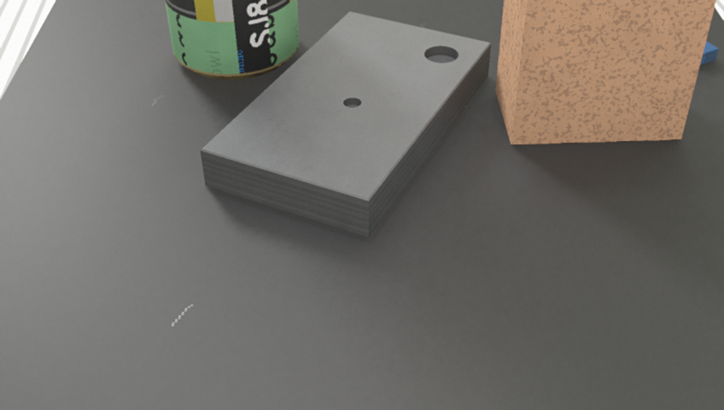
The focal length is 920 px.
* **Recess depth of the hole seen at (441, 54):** 4 millimeters
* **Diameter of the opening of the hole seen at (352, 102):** 7 millimeters
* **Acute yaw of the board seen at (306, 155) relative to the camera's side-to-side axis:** 64 degrees
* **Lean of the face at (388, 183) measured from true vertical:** 1 degree
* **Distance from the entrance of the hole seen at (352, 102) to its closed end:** 3 millimeters
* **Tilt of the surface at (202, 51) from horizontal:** 90 degrees
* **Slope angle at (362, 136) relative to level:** 0 degrees
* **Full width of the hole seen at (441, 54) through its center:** 13 millimeters
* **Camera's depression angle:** 39 degrees
